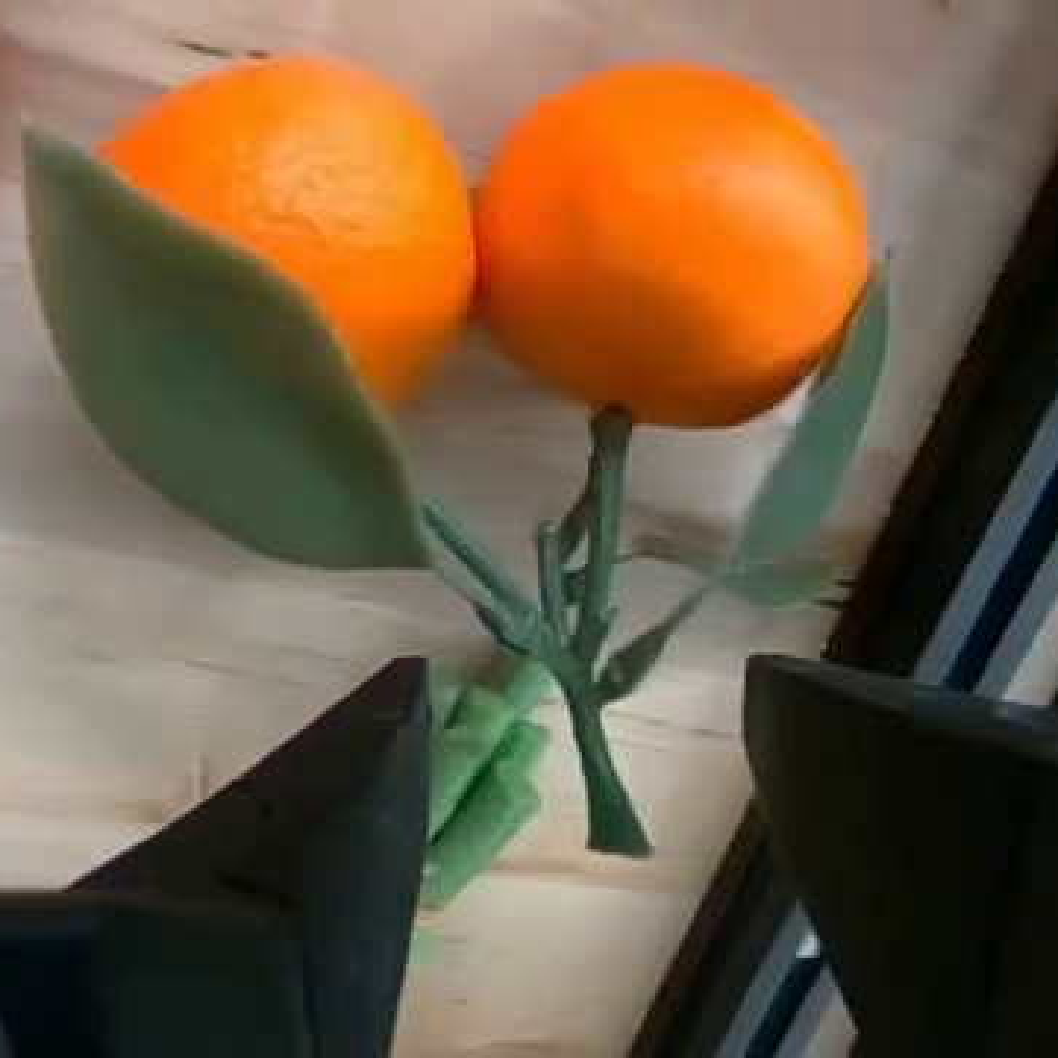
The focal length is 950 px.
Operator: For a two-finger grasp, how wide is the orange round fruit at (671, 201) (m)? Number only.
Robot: 0.041
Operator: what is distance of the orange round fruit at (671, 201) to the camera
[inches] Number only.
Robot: 3.7
